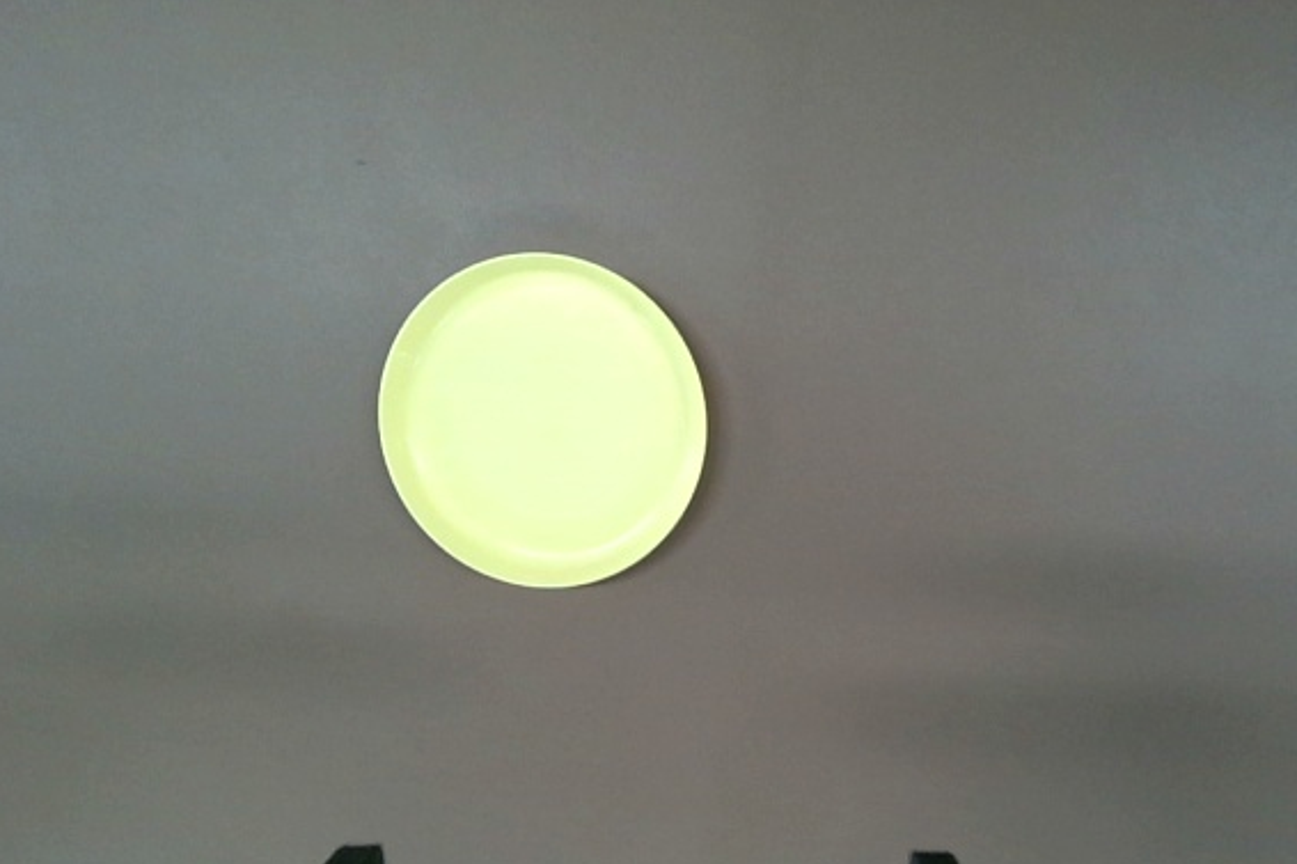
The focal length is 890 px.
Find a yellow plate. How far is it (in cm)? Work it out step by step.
Pixel: (539, 388)
Opposite edges: (541, 255), (541, 585)
Size in the image = 585 - 255 = 330 px
True size ≈ 18.5 cm
Distance from the camera = focal length · true size / size in the image = 890 · 18.5 / 330 = 49.9 cm
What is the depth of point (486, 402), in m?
0.506
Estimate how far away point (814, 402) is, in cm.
49.7
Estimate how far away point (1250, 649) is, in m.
0.511
